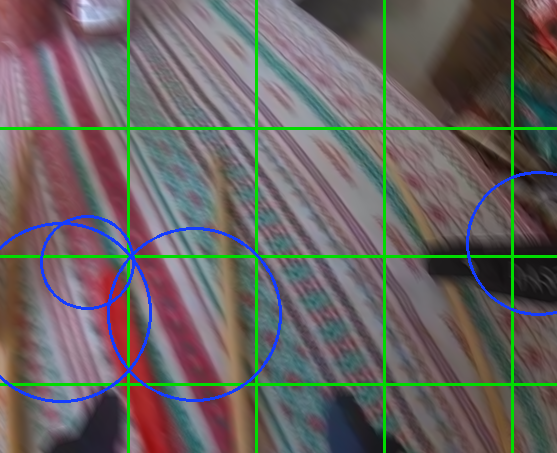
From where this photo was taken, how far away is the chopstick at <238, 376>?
16.4 centimeters

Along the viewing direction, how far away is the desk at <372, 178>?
26.6 centimeters

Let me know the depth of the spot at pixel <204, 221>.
21.3 centimeters

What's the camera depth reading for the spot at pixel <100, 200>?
20.5 centimeters

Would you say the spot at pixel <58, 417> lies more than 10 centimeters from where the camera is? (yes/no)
yes

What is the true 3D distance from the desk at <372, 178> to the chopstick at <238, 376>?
16.1 centimeters

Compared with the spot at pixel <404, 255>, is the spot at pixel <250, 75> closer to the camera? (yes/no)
no

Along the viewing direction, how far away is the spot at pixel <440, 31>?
146.2 centimeters

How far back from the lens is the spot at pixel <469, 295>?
22.5 centimeters

